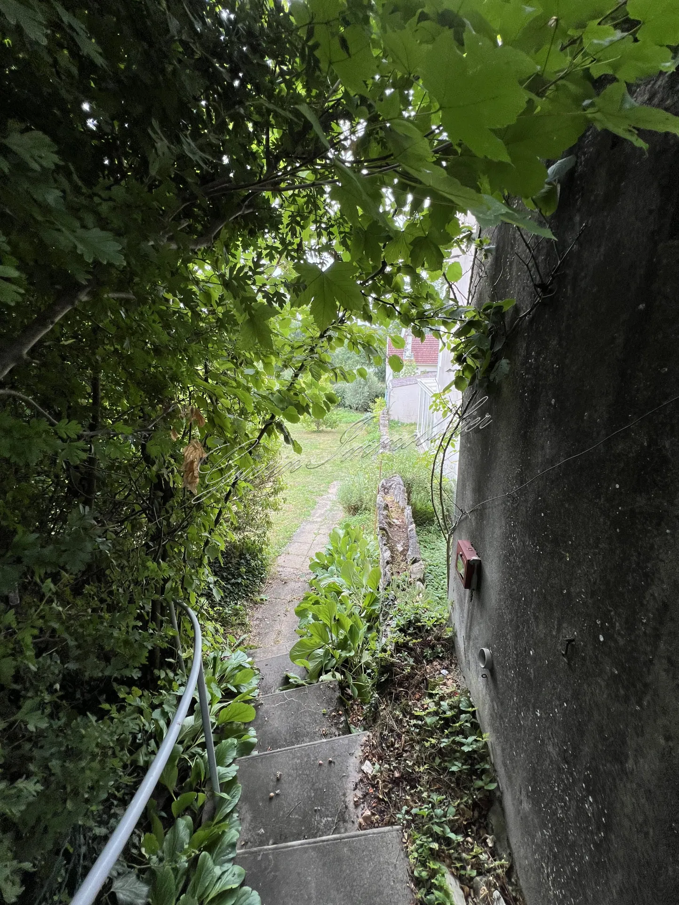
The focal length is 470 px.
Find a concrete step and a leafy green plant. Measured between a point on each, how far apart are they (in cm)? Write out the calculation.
Concrete step: at (299, 791), depth ≈ 279.0 cm
Leafy green plant: at (340, 613), depth ≈ 392.8 cm
Gap in the image plane ≈ 70.7 cm
Depth gap = 392.8 - 279.0 = 113.8 cm
Total distance = sqrt(gap in the image plane^2 + depth gap^2) = sqrt(70.7^2 + 113.8^2) = 134.0 cm
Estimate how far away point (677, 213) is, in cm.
152.6
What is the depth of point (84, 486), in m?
2.048
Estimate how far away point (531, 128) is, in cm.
125.0
